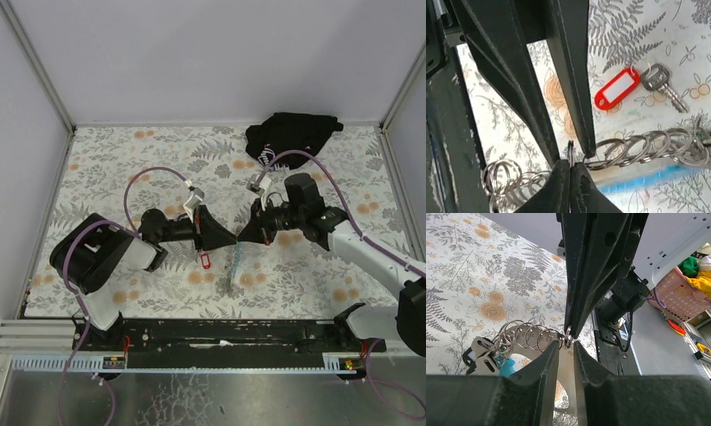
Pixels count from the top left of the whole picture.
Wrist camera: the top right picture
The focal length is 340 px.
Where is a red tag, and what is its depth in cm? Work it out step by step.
Position in the image: (619, 87)
Endpoints: (597, 107), (637, 71)
Apparent size = √((637 − 597)² + (107 − 71)²) = 54 px
True size ≈ 4.9 cm
Distance = focal length × true size / apparent size = 340 × 4.9 / 54 = 30.9 cm
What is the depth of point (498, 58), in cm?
13.5
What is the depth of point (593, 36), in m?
0.34
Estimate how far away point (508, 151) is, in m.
0.36
